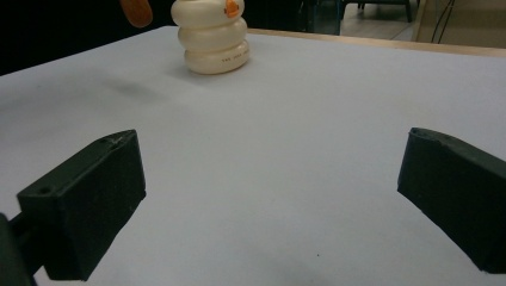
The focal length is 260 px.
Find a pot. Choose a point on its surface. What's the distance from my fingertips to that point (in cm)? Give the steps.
Where the fingertips would meet: pixel (273, 157), depth ≈ 11.2 cm
Pot: pixel (215, 41), depth ≈ 35.2 cm
Forward = object depth − fingertip depth = 35.2 − 11.2 = 24.0 cm
Right of the fingertips ≈ -5.9 cm
Down from the fingertips ≈ -14.5 cm
Total distance = √(forward² + right² + down²) = √(24.0² + (-5.9)² + (-14.5)²) = 28.7 cm
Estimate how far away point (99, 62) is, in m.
0.515
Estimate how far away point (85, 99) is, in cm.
36.9
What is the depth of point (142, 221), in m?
0.182
